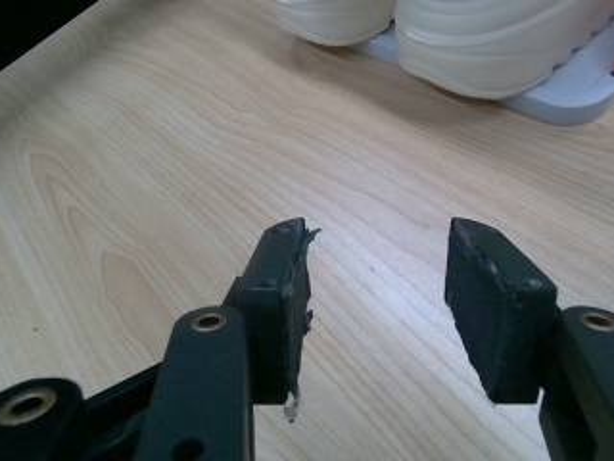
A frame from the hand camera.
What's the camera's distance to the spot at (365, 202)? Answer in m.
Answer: I'd estimate 0.221 m.
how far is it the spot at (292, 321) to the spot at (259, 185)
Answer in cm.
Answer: Approximately 18.1 cm.
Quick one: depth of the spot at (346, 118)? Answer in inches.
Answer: It's about 10.2 in away.
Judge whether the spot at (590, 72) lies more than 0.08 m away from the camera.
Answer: Yes.
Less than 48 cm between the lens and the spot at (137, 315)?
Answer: Yes.
